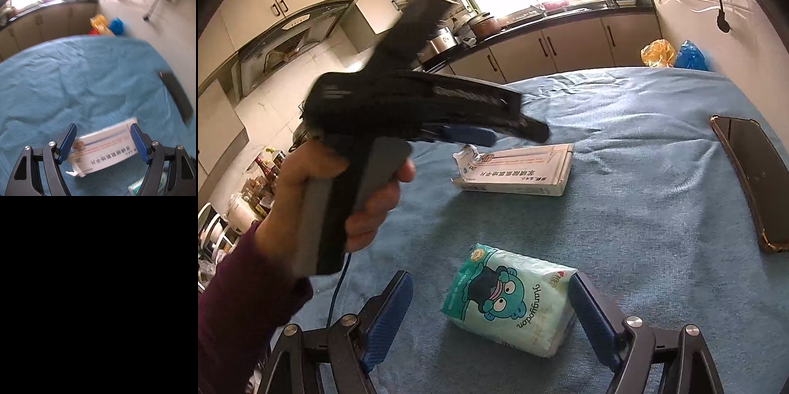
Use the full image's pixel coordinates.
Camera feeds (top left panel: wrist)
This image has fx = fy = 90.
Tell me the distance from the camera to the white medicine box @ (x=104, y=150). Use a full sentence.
Seen from the camera, the white medicine box @ (x=104, y=150) lies at a depth of 0.106m.

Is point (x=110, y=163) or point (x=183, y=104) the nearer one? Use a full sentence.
Comparing how far point (x=110, y=163) and point (x=183, y=104) are from the camera, the nearer is point (x=110, y=163).

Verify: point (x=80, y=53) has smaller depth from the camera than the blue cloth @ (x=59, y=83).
No.

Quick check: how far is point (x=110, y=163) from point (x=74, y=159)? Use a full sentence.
In the real scene, point (x=110, y=163) and point (x=74, y=159) are separated by 0.047m, point to point.

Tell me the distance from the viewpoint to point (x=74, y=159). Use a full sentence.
The photo places point (x=74, y=159) at a depth of 0.095m.

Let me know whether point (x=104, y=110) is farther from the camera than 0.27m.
No.

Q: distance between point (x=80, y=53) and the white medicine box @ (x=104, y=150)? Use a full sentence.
The Euclidean distance from point (x=80, y=53) to the white medicine box @ (x=104, y=150) measures 0.209m.

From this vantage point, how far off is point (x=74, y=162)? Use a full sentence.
The depth of point (x=74, y=162) is 0.093m.

